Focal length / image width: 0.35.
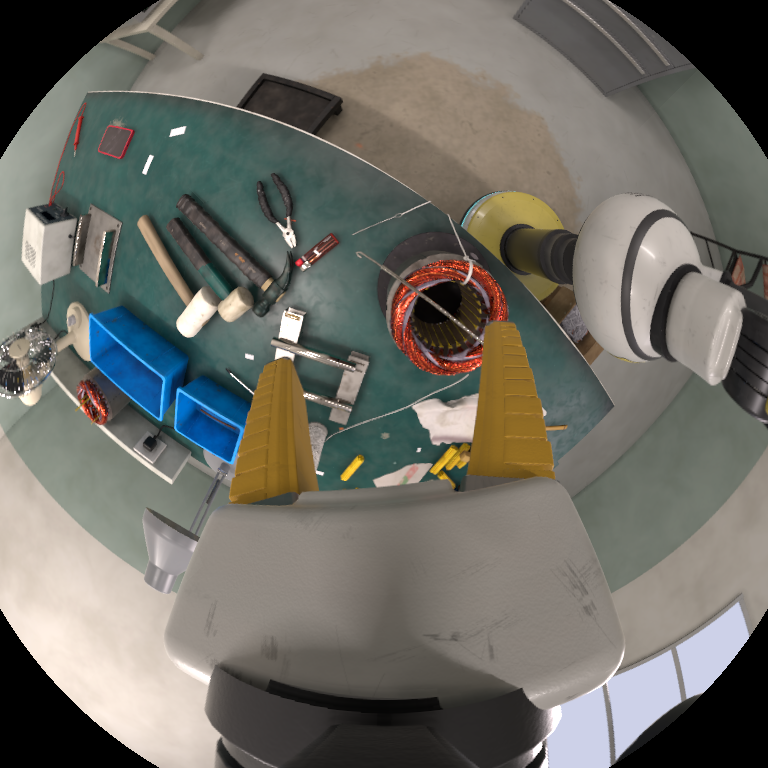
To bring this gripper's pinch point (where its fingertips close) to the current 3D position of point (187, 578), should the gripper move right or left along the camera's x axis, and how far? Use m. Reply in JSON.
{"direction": "left", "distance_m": 0.044}

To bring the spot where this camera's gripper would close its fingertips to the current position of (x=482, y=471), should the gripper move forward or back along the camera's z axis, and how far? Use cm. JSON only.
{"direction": "back", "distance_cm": 10.4}

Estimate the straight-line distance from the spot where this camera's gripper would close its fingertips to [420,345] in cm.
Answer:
16.4

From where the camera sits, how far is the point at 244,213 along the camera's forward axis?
367 mm

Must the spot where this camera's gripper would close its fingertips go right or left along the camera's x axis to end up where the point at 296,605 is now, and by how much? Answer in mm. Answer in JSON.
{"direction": "left", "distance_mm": 17}

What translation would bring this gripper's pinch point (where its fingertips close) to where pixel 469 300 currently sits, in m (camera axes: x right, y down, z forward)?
(0.119, -0.103, 0.191)

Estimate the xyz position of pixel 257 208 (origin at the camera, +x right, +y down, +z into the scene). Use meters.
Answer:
(-0.222, -0.308, 0.364)

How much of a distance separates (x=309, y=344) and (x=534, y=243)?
0.669 metres

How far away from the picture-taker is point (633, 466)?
5.282 feet

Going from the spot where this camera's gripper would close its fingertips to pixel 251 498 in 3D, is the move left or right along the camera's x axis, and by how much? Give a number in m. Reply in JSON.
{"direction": "left", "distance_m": 0.042}

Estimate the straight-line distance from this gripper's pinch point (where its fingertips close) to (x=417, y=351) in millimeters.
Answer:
154

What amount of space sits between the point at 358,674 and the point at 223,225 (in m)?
0.568

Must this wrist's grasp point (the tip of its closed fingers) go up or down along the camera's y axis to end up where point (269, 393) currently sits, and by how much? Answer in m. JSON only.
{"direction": "down", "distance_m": 0.022}

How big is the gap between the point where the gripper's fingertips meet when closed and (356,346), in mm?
343

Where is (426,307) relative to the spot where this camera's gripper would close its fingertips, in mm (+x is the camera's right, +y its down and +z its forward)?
(70, -114, 276)

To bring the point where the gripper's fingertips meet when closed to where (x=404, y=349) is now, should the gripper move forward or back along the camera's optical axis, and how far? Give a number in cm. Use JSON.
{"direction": "forward", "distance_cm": 15.0}

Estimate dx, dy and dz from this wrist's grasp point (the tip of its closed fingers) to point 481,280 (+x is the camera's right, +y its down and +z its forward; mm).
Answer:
(104, -97, 100)

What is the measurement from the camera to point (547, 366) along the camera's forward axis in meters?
0.511

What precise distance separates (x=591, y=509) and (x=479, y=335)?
2646 millimetres

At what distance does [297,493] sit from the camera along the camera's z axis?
0.230 feet
